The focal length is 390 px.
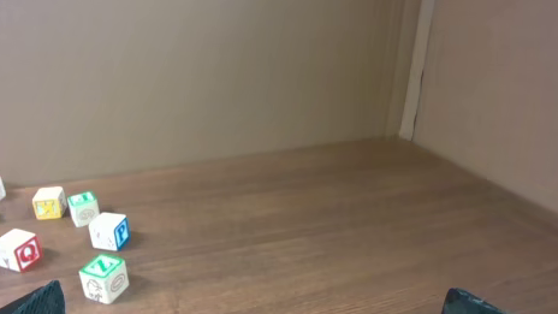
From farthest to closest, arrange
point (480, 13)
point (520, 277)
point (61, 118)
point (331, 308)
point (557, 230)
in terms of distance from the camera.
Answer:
point (480, 13) > point (61, 118) > point (557, 230) > point (520, 277) > point (331, 308)

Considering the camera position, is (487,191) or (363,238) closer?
(363,238)

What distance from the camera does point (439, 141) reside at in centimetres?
69.0

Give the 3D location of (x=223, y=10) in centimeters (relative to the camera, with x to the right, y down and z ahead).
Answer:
(-8.3, -21.5, 57.0)

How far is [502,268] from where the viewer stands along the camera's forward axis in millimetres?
404

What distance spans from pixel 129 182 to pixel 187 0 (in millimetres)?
275

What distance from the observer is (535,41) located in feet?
1.730

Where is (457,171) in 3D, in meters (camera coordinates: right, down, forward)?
(0.275, 0.023, 0.622)

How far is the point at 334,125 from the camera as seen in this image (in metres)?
0.718

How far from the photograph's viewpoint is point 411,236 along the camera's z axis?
1.488 ft

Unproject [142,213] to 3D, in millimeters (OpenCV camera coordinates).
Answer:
(-174, 72, 485)

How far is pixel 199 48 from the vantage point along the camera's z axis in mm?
576

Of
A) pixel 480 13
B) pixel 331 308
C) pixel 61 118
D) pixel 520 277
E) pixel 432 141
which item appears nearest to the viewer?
pixel 331 308

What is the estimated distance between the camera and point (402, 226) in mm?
472

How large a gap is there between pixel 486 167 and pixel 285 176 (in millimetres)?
304

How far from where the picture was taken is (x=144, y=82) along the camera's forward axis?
1.846 feet

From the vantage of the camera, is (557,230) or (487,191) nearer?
(557,230)

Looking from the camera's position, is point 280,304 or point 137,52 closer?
point 280,304

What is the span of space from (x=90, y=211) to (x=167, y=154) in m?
0.182

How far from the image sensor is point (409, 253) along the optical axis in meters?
0.424

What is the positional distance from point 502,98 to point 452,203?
0.587 ft

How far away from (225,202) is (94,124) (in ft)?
0.758

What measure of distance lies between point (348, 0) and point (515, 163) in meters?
0.349
